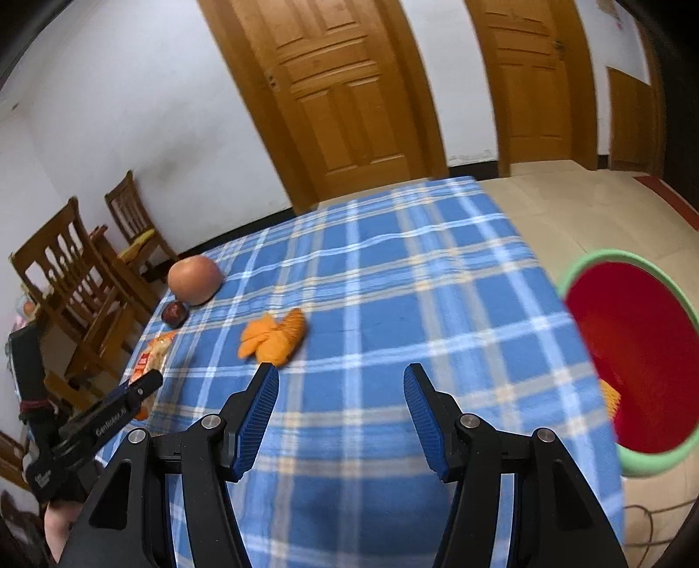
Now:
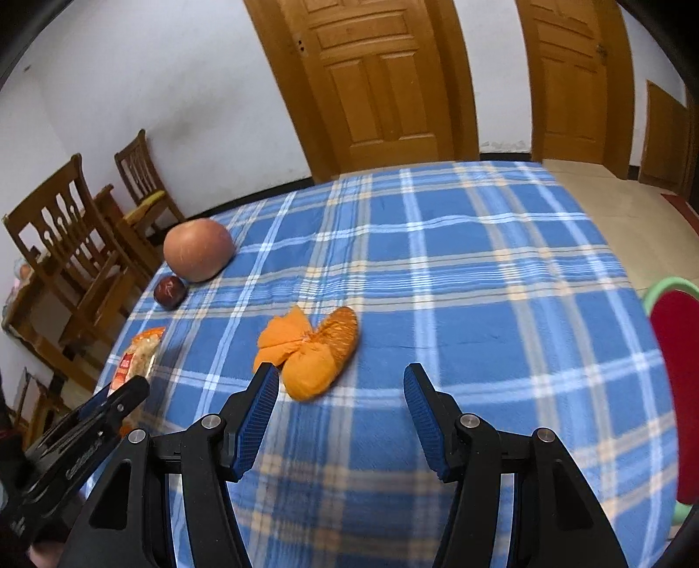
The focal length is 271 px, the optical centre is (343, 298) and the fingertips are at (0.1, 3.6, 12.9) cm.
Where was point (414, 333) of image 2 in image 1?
[344, 321]
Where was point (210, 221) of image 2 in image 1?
[202, 256]
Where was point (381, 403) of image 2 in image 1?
[320, 368]
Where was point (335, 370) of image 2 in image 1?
[289, 347]
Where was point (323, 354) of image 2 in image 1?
[280, 336]
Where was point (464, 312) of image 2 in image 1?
[381, 303]
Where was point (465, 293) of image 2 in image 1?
[382, 290]
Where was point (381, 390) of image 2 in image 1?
[321, 360]
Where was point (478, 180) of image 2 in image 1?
[409, 202]
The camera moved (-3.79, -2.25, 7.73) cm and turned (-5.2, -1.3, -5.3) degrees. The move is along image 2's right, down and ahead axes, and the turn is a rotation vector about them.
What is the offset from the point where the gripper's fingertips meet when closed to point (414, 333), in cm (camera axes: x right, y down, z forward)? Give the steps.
Same point in image 1: (344, 321)
Lens distortion: small
Corrected for the turn = (344, 321) rotated by (5.2, 1.3, 5.3) degrees = (349, 297)
Disparity in x = 349 - 414 = -65 px
Pixels from centre = 349 - 343 = 6 px
Depth = (focal length * move right - pixels from centre * move ahead) / disparity = (271 * (-3.79) - 6 * 7.73) / (-65) = (-1027.09 - 46.38) / (-65) = -1073.47 / (-65) = 16.5 cm
Right of the camera ≈ 4.5 cm
Down from the camera ≈ 2.2 cm
Offset = (right, down, depth) - fingertips = (4.5, 2.2, 16.5) - (0.1, 3.6, 12.9) = (4.4, -1.4, 3.6) cm
Is that point where the fingertips would close? no
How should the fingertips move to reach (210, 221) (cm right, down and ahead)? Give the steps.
Same point in image 1: (202, 256)
Lens distortion: too large to triangulate
Estimated depth ≈ 25.0 cm
Right of the camera ≈ -14.0 cm
Down from the camera ≈ -8.1 cm
Offset = (right, down, depth) - fingertips = (-14.0, -8.1, 25.0) - (0.1, 3.6, 12.9) = (-14.1, -11.7, 12.1) cm
Is that point where the fingertips would close? no
